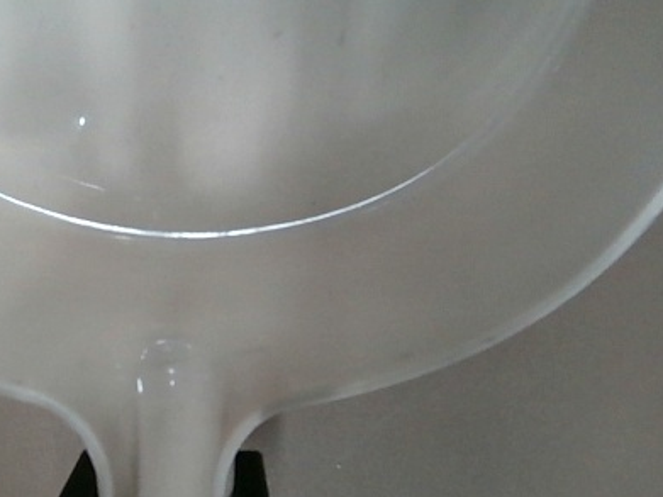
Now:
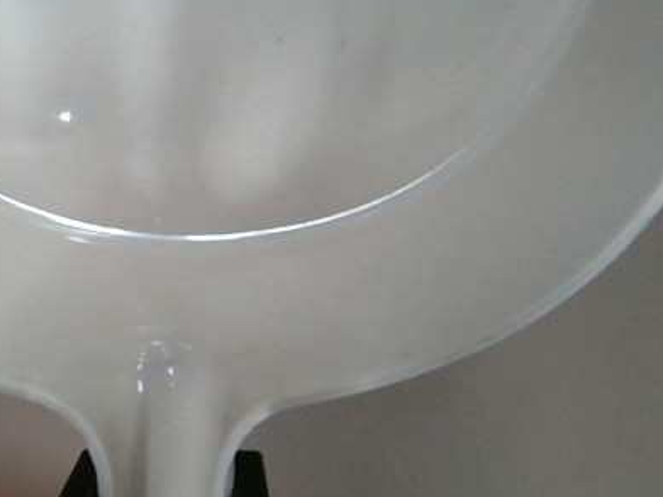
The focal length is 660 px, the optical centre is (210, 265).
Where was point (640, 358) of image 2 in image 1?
out of view
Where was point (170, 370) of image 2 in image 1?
moved
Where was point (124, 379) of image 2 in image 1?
moved
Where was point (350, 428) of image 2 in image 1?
out of view
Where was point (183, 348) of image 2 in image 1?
moved
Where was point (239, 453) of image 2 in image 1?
on the gripper
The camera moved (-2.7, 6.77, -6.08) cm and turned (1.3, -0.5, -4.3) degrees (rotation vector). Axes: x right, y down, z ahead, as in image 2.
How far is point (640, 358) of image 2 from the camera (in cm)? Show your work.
Match in image 1: out of view, so can't triangulate
Depth ≈ 27.8 cm
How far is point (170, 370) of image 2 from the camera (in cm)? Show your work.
Match in image 1: it moved, so can't triangulate
Depth ≈ 15.1 cm
